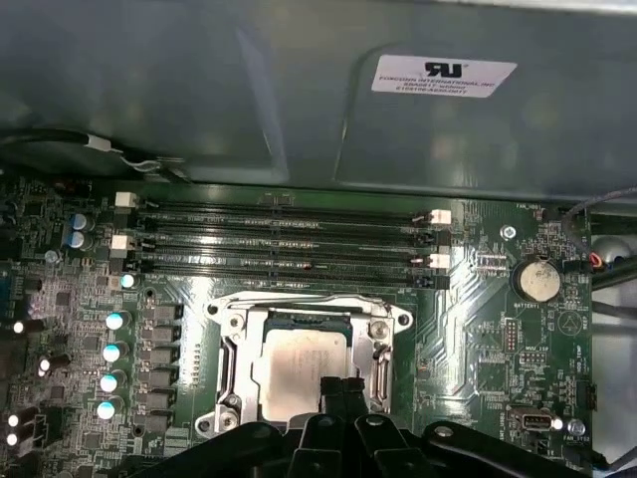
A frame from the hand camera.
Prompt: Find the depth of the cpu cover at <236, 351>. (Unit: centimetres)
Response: I'd estimate 18.8 centimetres.

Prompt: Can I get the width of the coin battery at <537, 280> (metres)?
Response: Looks like 0.023 metres.

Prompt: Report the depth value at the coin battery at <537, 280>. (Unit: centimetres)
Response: The coin battery at <537, 280> sits about 19.3 centimetres away.

